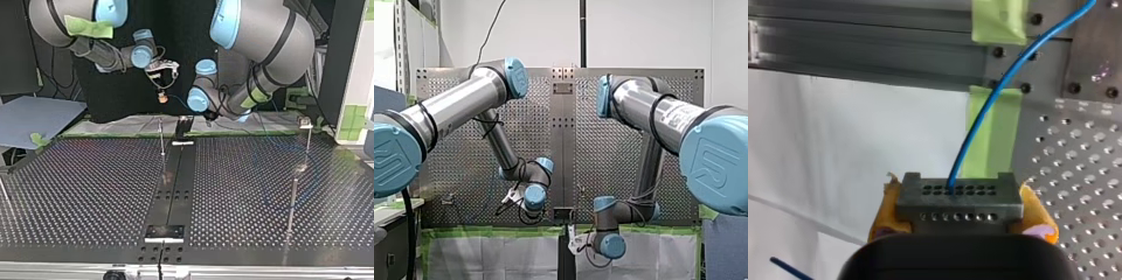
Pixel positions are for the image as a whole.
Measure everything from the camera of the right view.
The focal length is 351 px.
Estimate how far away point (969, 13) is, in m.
0.332
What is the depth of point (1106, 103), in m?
0.304
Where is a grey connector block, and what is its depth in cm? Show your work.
Position in the image: (958, 197)
Edge pixels: (897, 203), (1021, 203)
Span in pixels = 1021 - 897 = 124 px
Physical span ~ 4.4 cm
Depth = focal length * physical span / span in pixels = 351 * 4.4 / 124 = 12.5 cm
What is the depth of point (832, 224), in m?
0.445
